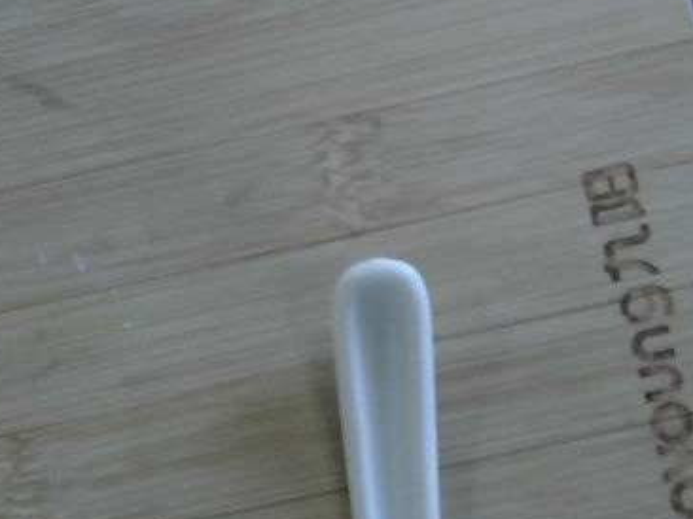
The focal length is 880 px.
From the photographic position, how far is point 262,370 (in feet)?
0.555

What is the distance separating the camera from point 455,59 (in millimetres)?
176

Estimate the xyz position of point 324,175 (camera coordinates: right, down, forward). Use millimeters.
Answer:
(-4, -17, 174)

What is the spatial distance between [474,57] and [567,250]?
4.2cm

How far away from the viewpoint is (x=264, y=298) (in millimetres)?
171

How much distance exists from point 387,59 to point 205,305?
0.061m

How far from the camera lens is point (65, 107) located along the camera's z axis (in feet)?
0.578

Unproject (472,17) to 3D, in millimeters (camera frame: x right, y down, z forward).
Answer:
(25, -48, 177)

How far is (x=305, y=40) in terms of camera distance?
177mm

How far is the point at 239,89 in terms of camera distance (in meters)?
0.176

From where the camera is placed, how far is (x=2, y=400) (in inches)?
6.67

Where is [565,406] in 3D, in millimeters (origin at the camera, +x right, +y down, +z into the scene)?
(41, 28, 167)

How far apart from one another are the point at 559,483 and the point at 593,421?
0.013 m

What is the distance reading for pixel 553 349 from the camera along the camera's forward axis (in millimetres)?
169

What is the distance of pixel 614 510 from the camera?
16.4 centimetres

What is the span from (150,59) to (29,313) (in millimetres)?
56

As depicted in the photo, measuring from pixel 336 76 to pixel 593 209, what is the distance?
2.24 inches

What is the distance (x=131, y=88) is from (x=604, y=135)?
0.309ft
